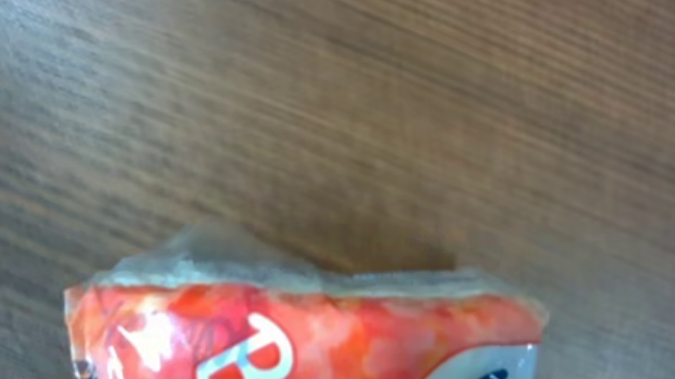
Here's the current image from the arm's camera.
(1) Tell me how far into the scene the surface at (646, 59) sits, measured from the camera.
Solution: 10.7 centimetres
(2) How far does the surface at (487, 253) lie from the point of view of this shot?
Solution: 10.2 centimetres
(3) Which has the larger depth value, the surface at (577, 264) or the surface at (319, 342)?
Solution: the surface at (577, 264)
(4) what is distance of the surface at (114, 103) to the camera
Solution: 9.7 centimetres
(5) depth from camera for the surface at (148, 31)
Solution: 9.9 centimetres
